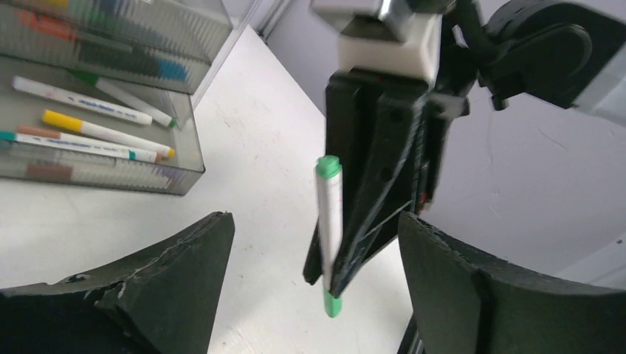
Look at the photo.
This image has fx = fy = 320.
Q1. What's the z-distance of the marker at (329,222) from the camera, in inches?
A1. 7 in.

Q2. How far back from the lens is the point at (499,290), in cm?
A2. 7 cm.

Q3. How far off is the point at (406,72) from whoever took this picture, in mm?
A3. 177 mm.

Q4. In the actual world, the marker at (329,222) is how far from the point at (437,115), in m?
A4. 0.09 m.

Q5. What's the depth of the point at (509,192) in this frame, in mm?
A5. 670 mm.

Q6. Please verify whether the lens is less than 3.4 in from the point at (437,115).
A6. No.

